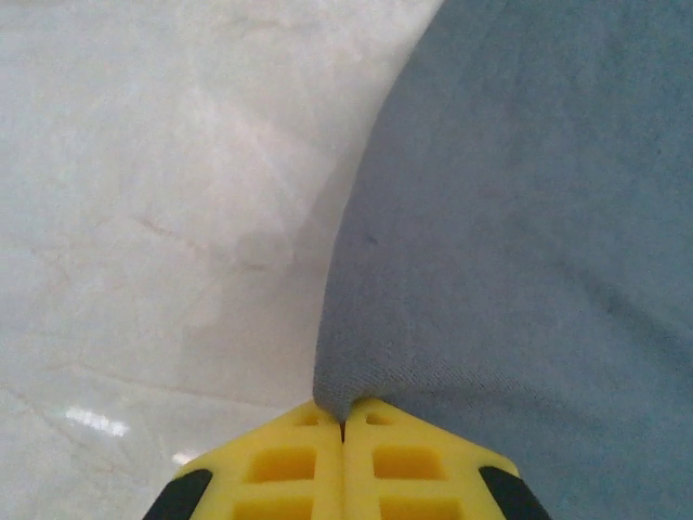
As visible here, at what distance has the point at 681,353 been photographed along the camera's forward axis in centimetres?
17.3

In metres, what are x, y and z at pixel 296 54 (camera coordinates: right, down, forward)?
(-0.017, -0.078, 0.159)

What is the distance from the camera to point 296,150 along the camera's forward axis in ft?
0.521

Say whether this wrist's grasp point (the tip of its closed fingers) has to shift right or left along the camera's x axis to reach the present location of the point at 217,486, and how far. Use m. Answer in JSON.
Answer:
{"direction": "left", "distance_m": 0.018}

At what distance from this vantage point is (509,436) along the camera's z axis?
6.28 inches

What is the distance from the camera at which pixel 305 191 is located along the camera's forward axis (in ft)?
0.523

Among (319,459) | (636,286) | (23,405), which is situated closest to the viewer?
(319,459)

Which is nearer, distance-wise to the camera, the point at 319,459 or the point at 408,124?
the point at 319,459

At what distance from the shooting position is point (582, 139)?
17.3 cm

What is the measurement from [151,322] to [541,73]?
180mm

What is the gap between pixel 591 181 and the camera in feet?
0.563

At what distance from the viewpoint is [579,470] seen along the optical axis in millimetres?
167

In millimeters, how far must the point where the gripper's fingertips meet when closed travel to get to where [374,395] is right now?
10

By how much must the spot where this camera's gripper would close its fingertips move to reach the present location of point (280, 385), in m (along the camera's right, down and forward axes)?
(-0.023, 0.011, 0.065)

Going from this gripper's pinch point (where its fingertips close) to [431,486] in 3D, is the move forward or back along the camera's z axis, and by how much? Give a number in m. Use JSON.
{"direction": "back", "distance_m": 0.034}

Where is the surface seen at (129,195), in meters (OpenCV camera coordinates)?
(-0.073, -0.023, 0.147)

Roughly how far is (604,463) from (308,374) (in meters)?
0.125

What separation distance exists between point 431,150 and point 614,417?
0.129 m

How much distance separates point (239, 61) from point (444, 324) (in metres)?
0.122

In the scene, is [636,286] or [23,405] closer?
[23,405]

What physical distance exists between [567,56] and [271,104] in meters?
0.124

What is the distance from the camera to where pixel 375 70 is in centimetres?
16.5

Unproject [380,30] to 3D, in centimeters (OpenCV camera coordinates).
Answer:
(1.6, -9.0, 16.5)

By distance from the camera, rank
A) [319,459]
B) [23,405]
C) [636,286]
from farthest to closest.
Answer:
[636,286] > [23,405] > [319,459]

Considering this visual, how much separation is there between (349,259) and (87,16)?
123 millimetres

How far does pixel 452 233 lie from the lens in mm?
159

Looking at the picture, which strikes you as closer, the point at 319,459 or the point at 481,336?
the point at 319,459
